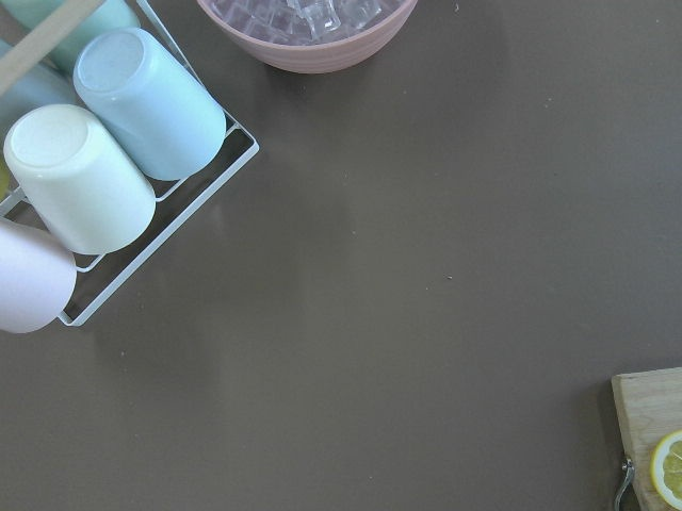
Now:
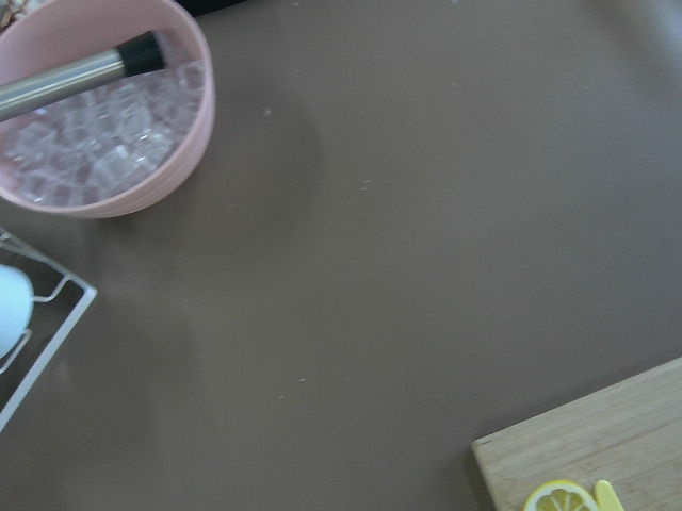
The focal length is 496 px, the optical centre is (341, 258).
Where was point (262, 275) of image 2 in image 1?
[428, 167]
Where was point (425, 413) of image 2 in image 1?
[569, 337]
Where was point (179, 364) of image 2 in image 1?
[330, 235]
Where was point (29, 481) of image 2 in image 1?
[166, 311]
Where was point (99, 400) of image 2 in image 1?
[246, 251]
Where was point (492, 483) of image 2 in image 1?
[629, 417]
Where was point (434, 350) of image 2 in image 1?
[591, 279]
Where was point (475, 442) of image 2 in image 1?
[618, 376]
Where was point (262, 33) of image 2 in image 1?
out of view
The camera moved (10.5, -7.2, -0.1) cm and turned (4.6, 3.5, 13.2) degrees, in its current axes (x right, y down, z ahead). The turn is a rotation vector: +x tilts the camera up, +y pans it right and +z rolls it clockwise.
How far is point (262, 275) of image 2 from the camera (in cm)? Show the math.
In image 1: (428, 167)
Lens distortion: small
Corrected for the turn = (428, 167) rotated by (-4.6, -3.5, -13.2) degrees = (378, 194)
Shift in x = 378 - 262 = 116 px
Pixels from centre = 378 - 341 = 37 px
Depth = (focal length · move right - pixels from centre · move ahead) / shift = (496 · 10.5 - 37 · (-0.1)) / 116 = (5208 - (-3.7)) / 116 = 5211.7 / 116 = 44.9 cm
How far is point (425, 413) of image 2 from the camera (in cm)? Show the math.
In image 1: (569, 337)
Lens distortion: small
Corrected for the turn = (569, 337) rotated by (-4.6, -3.5, -13.2) degrees = (552, 325)
Shift in x = 552 - 425 = 127 px
Pixels from centre = 552 - 341 = 211 px
Depth = (focal length · move right - pixels from centre · move ahead) / shift = (496 · 10.5 - 211 · (-0.1)) / 127 = (5208 - (-21.1)) / 127 = 5229.1 / 127 = 41.2 cm
